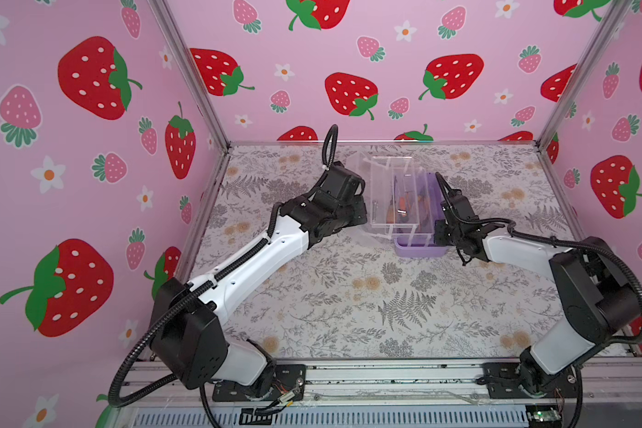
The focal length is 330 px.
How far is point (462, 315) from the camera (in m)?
0.848
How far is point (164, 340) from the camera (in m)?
0.442
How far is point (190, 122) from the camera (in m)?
1.049
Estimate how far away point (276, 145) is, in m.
1.254
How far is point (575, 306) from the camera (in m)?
0.486
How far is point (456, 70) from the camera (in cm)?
105.2
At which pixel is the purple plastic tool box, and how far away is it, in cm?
(416, 191), 91.2 cm
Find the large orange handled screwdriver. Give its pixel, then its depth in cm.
(403, 216), 91.2 cm
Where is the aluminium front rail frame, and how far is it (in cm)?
(384, 388), 75.2 cm
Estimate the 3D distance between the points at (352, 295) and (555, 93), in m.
0.917
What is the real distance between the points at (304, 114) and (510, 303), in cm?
87.2
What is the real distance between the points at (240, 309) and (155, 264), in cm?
25.9
